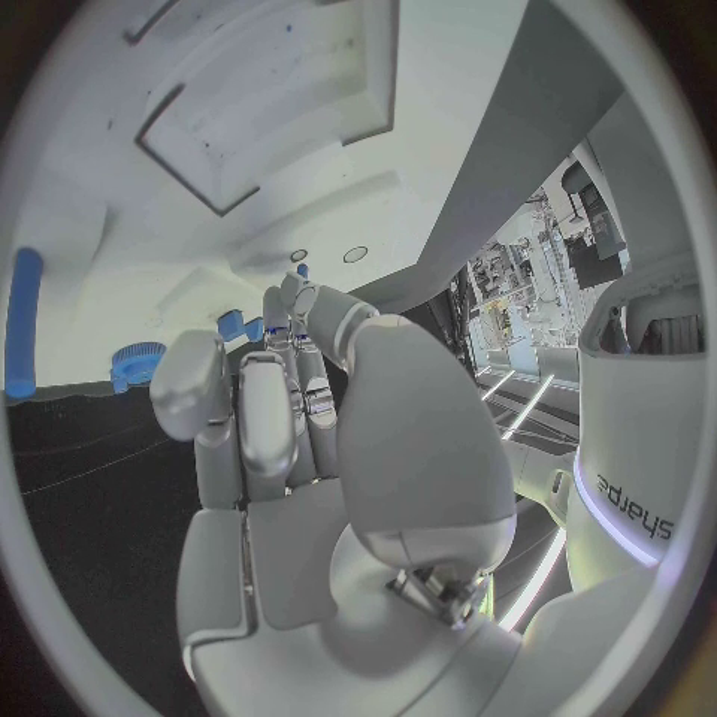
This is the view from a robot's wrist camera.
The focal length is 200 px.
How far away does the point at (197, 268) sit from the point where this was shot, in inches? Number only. 3.8
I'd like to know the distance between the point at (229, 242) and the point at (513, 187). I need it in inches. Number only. 9.7
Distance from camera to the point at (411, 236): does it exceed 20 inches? no
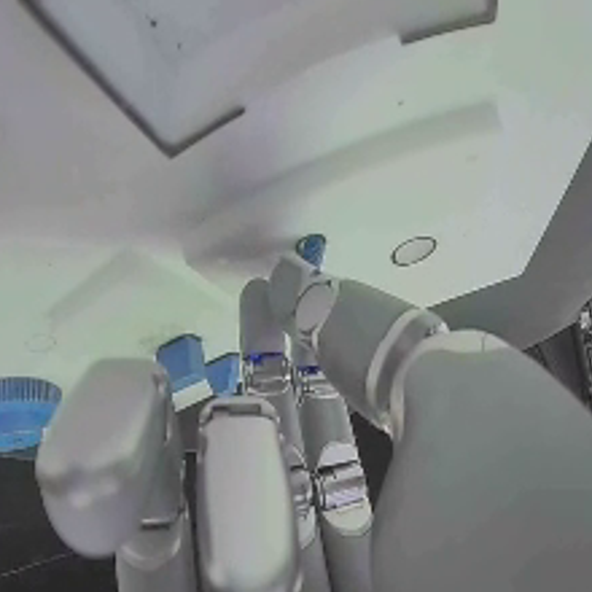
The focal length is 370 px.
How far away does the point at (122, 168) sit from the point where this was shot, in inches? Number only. 3.8
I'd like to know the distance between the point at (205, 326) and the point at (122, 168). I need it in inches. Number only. 3.6
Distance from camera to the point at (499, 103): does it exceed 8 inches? no
